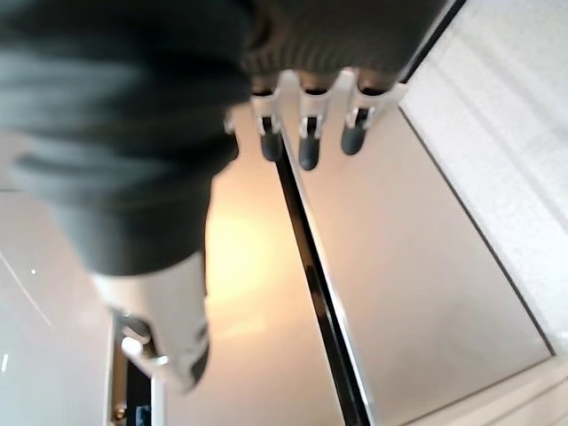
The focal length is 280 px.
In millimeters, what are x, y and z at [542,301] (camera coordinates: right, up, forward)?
(743, -204, 760)

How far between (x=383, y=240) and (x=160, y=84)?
0.822 m

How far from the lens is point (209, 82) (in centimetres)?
5.9

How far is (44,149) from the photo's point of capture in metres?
0.057

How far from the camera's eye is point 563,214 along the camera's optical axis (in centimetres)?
71.2

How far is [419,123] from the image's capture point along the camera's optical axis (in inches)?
42.55

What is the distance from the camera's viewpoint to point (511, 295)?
79.9cm

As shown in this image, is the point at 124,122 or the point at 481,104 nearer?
the point at 124,122

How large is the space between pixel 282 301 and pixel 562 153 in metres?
0.800

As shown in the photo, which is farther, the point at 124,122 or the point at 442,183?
the point at 442,183

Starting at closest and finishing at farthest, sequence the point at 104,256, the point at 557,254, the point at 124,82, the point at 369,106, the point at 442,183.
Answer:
the point at 124,82, the point at 104,256, the point at 369,106, the point at 557,254, the point at 442,183

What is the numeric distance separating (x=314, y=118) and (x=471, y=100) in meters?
1.023

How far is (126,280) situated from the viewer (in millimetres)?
77

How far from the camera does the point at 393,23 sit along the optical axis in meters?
0.071

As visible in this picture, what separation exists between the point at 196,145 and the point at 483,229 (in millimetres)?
1089

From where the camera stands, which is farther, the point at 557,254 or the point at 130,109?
the point at 557,254

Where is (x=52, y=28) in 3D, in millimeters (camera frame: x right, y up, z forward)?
(-34, 31, 44)

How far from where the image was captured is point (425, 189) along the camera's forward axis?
92.8cm

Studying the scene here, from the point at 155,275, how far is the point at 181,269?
0.011m

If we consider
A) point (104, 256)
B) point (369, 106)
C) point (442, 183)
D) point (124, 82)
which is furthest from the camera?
point (442, 183)

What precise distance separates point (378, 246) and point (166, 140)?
0.798m

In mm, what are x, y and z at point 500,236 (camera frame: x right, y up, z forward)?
(697, -30, 850)

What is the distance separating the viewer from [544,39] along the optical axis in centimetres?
71.7
